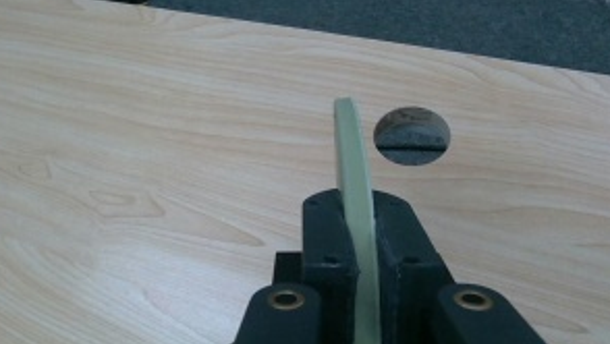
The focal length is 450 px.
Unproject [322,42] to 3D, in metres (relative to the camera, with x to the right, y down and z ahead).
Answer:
(0.014, -0.102, 0.361)

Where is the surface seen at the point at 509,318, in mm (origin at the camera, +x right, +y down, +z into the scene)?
(30, 21, 64)

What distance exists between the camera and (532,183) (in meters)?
0.265

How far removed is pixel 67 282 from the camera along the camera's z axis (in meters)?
0.272

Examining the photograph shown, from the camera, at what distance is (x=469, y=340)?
5.9 centimetres

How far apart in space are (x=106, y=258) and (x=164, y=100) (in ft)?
0.429

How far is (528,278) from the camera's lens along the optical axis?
232mm

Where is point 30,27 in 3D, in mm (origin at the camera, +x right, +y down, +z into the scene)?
(-256, -134, 431)

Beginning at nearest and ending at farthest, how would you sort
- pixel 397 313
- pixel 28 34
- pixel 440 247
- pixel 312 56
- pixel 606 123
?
pixel 397 313, pixel 440 247, pixel 606 123, pixel 312 56, pixel 28 34

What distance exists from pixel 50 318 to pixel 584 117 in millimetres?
349

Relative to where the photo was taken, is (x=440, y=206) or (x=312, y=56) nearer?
(x=440, y=206)

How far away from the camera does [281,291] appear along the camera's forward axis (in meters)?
0.073

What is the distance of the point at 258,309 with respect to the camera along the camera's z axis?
6.8 cm

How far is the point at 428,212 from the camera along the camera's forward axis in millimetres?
264

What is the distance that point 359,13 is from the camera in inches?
51.48

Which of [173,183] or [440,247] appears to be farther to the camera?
[173,183]

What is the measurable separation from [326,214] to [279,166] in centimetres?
20.2

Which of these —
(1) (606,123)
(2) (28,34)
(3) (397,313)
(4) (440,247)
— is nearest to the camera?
(3) (397,313)

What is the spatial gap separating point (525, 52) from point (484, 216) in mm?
1036

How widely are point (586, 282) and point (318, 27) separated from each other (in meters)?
1.176

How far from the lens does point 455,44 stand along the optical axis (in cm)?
118.4

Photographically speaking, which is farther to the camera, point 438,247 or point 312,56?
point 312,56

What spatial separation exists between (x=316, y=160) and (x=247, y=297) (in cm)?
9.9
